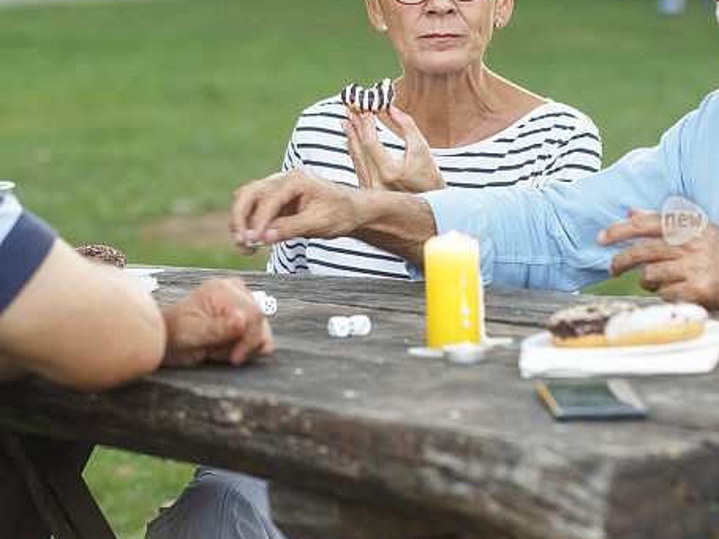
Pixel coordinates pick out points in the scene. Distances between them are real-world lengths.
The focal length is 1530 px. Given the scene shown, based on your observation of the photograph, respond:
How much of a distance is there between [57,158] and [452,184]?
24.2 ft

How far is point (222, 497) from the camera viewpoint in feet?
9.16

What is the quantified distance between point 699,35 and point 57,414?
1831 cm

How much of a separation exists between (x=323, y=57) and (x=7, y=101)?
4.41 meters

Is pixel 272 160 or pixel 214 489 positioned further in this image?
pixel 272 160

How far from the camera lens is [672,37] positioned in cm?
1957

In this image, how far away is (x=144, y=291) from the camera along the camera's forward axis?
87.3 inches

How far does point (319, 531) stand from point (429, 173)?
1.45 m

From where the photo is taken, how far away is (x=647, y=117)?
37.1 ft

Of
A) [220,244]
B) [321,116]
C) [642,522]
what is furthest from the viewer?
[220,244]

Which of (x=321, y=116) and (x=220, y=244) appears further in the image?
(x=220, y=244)

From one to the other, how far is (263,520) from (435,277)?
2.27 feet

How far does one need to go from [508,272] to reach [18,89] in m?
11.8

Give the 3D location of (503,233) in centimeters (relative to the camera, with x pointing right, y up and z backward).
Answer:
(29, 7, -313)

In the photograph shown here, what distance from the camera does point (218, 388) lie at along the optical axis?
7.04ft

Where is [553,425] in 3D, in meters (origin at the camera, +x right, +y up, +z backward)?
(0.23, -0.18, -1.82)

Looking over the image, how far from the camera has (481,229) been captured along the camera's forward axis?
3123 mm

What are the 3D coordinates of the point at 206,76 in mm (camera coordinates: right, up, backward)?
(-1554, 1955, -15529)

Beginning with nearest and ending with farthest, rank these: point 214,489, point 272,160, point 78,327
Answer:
point 78,327, point 214,489, point 272,160

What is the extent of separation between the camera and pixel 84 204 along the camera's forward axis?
8.83 metres

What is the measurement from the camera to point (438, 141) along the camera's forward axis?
369 cm

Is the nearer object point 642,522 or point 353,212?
point 642,522

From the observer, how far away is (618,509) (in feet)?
5.40
